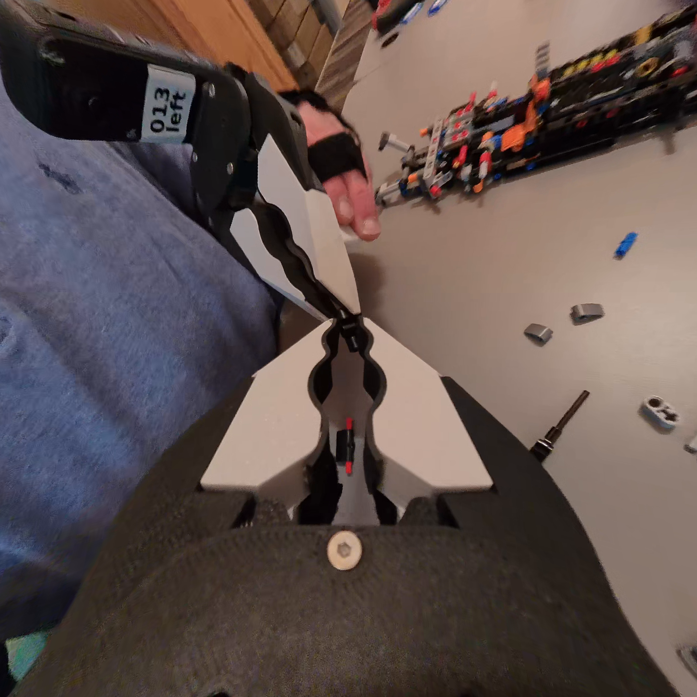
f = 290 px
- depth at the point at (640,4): 0.250 meters
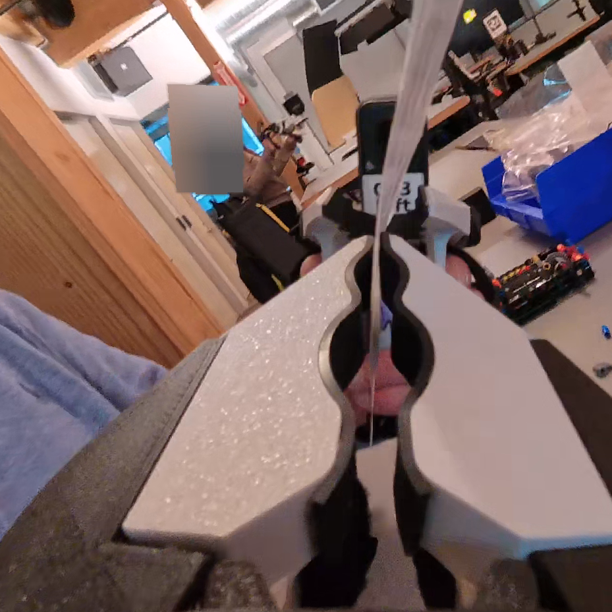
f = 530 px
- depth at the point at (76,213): 0.777 meters
